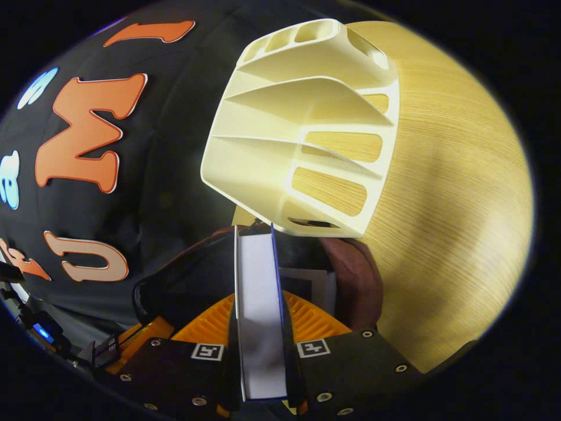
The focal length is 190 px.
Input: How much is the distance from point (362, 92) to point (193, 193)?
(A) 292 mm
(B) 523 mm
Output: B
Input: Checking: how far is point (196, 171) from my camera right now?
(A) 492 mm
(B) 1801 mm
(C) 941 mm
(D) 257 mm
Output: A
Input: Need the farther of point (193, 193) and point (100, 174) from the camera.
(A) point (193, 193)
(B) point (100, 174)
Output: A
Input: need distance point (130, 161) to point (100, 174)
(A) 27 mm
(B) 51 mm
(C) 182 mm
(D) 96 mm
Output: D
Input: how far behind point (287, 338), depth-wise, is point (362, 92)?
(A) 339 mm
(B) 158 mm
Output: B
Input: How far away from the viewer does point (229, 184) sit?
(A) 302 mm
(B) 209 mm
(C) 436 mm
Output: A
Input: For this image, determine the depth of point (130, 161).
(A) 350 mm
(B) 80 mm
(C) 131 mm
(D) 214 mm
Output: A
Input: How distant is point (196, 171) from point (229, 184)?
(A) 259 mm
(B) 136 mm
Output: A
